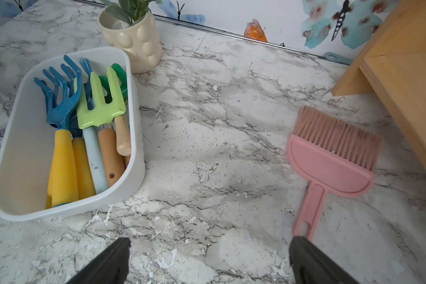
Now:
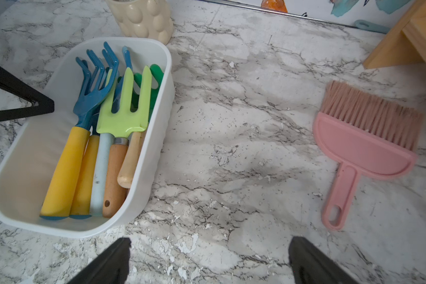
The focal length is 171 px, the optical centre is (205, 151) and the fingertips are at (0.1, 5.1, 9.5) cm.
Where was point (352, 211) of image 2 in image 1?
[320, 227]
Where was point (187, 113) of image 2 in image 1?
[171, 132]
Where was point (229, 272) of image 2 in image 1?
out of view
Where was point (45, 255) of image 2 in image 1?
[22, 272]
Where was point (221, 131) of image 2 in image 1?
[203, 150]
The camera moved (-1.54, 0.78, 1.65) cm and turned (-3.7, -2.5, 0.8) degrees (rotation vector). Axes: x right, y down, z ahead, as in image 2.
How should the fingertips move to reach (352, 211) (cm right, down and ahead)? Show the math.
Match in image 1: (320, 227)
Lens distortion: small
Corrected for the turn = (320, 227) rotated by (3.7, 2.5, -0.8) degrees = (329, 215)
Disparity in x = 329 - 352 = -23 px
Pixels from centre = 329 - 205 = 124 px
Depth = (focal length * move right - pixels from centre * move ahead) / disparity = (171 * (-1.54) - 124 * 1.65) / (-23) = (-263.34 - 204.6) / (-23) = -467.94 / (-23) = 20.3 cm
Right of the camera ~ 17.4 cm
Down from the camera ~ 6.7 cm
From the fingertips = (right, down, depth) - fingertips = (17.4, 6.7, 20.3) - (0.1, 5.1, 9.5) = (17.3, 1.6, 10.8) cm
Between the fingers? no
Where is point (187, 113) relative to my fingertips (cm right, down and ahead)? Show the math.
Match in image 1: (171, 132)
Lens distortion: small
Corrected for the turn = (171, 132) rotated by (3.7, 2.5, -0.8) degrees = (178, 121)
Disparity in x = 178 - 187 = -9 px, too small to triangulate
Depth by eye ~ 27.0 cm
Right of the camera ~ -3.0 cm
Down from the camera ~ -5.6 cm
From the fingertips = (right, down, depth) - fingertips = (-3.0, -5.6, 27.0) - (0.1, 5.1, 9.5) = (-3.1, -10.7, 17.5) cm
Between the fingers? no
